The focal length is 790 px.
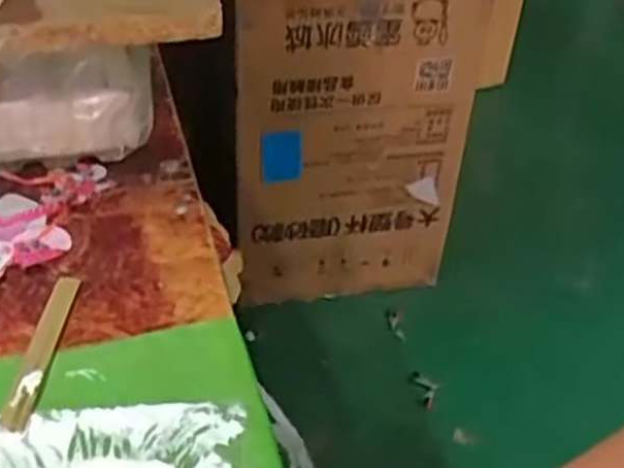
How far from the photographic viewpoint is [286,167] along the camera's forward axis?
51.60 inches

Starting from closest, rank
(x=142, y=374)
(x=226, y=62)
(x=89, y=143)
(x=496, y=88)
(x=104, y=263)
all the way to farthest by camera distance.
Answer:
(x=142, y=374) < (x=104, y=263) < (x=89, y=143) < (x=226, y=62) < (x=496, y=88)

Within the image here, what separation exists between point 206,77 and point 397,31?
29.6 cm

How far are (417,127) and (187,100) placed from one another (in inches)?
14.91

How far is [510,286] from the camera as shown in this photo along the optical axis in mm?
1780

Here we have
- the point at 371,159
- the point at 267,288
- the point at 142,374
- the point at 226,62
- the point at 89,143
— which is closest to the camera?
the point at 142,374

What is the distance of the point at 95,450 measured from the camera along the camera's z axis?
1.376 feet

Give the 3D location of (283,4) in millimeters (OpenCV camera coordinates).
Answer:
(-39, -313, 1081)

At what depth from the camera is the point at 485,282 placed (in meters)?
1.745

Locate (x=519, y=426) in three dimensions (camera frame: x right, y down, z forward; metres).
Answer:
(0.446, 0.414, 1.721)

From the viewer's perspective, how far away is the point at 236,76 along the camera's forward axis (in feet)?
3.800

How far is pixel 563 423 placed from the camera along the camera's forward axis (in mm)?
1727

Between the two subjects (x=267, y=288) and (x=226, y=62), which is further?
(x=267, y=288)

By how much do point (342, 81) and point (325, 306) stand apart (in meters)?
0.459

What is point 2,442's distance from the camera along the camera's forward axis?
0.420 metres

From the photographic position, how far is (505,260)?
5.882 ft

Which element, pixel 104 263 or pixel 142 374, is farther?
pixel 104 263

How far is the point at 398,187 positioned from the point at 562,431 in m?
0.717

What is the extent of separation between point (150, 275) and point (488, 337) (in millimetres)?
1312

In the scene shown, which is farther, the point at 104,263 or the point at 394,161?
the point at 394,161

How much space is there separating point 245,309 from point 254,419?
105.0 cm

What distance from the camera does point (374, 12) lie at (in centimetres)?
112.9

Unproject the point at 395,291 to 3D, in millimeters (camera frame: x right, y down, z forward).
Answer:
(166, 114, 1582)
